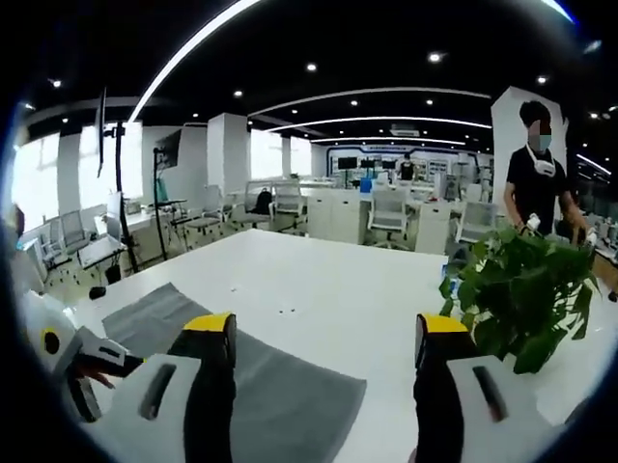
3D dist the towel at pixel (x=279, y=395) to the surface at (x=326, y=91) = 449 cm
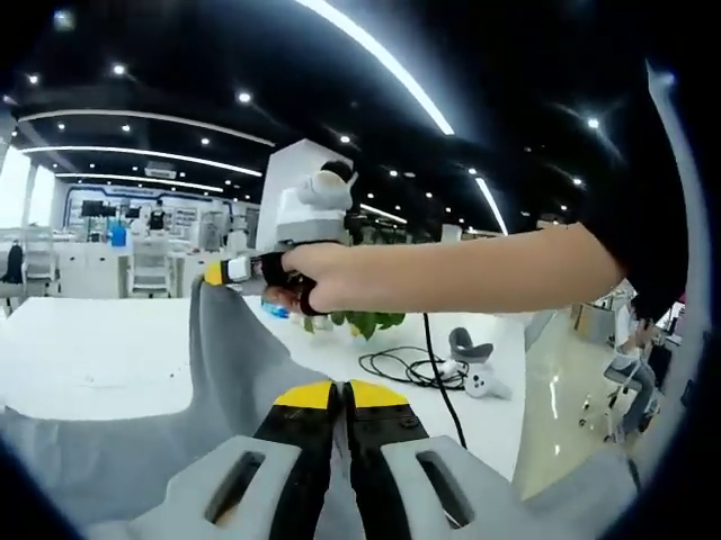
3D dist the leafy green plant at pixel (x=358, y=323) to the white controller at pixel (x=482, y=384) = 37 cm
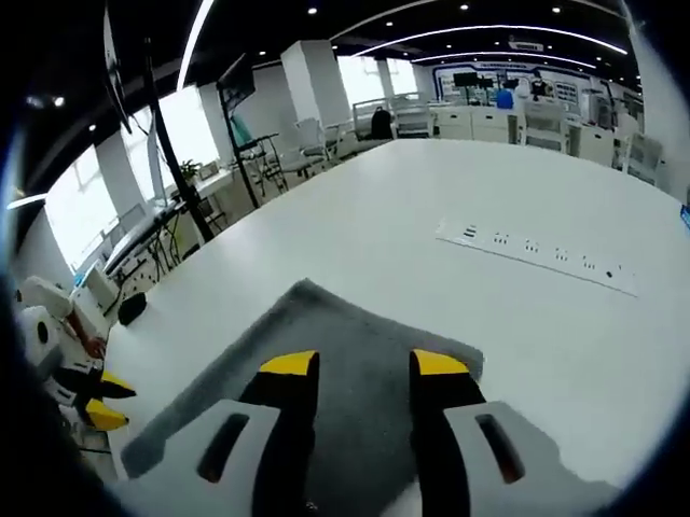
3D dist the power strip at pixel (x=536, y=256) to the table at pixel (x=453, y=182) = 24 cm
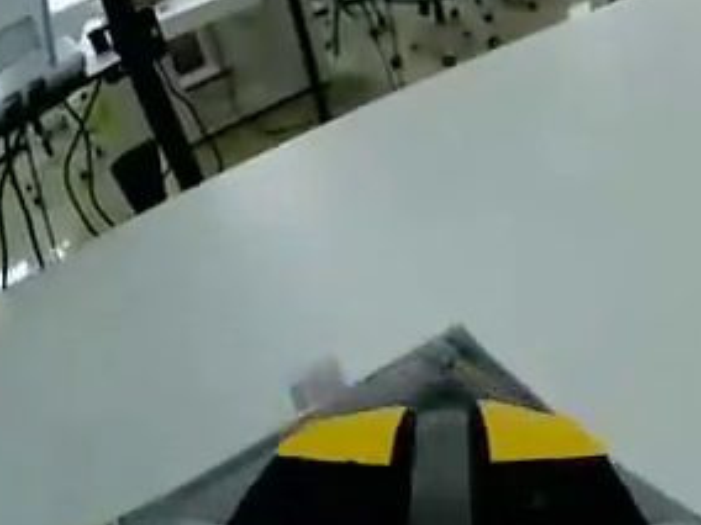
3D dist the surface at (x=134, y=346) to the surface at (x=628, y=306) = 24 cm
